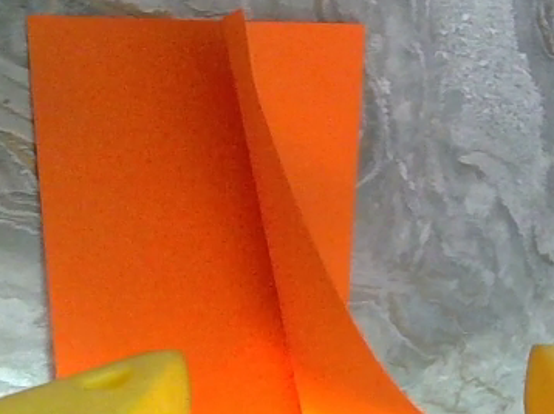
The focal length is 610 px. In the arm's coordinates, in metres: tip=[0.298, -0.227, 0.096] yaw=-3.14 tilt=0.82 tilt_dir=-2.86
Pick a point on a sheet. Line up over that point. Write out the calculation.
Sheet: pixel (152, 244)
Spot straight below the gripper: (118, 241)
Gap right in the image ≈ 0.009 m
Gap up in the image ≈ -0.004 m
Image right, in the arm's axes = (cos(yaw), sin(yaw)) = (cos(-3.14), sin(-3.14)) = (-1.000, -0.002)
Image up, in the arm's axes = (-sin(yaw), cos(yaw)) = (0.002, -1.000)
Move = gap right * image right + gap up * image up = 0.009 * (-1.000, -0.002) + (-0.004) * (0.002, -1.000) = (-0.009, 0.004) m
Target = tip + move = (0.298, -0.227) + (-0.009, 0.004) = (0.289, -0.223) m
Distance to move = sqrt((-0.009)^2 + 0.004^2) = 0.010 m
Lined up before moving (within 0.02 m)? 0.010 < 0.02, so yes
